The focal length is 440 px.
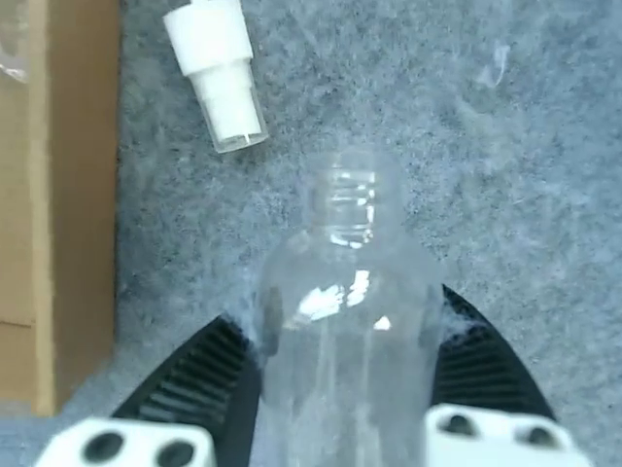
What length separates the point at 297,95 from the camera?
0.149 m

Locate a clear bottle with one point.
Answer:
(341, 282)

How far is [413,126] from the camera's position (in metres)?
0.147

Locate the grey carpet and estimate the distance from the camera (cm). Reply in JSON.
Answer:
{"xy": [524, 165], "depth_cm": 14.6}

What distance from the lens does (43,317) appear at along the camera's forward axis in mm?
126

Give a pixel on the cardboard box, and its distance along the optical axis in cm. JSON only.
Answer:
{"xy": [72, 194], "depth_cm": 13.1}

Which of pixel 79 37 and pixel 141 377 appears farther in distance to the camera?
pixel 141 377

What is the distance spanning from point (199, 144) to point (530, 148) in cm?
11.2

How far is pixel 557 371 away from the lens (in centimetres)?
16.4

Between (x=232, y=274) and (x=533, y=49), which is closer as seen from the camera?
(x=533, y=49)

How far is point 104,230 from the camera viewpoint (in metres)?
0.158

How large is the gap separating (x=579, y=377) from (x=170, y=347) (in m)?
0.159

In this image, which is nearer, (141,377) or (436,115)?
(436,115)

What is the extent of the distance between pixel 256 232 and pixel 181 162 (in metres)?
0.037

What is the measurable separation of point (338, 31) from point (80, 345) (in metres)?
0.134

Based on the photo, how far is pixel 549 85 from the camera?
139 mm

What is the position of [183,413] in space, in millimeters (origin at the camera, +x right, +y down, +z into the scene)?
(-25, 35, 86)

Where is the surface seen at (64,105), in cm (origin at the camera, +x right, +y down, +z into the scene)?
(-6.8, -3.5, 12.1)

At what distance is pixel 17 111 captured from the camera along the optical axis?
0.529 ft

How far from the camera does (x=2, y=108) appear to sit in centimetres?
16.2
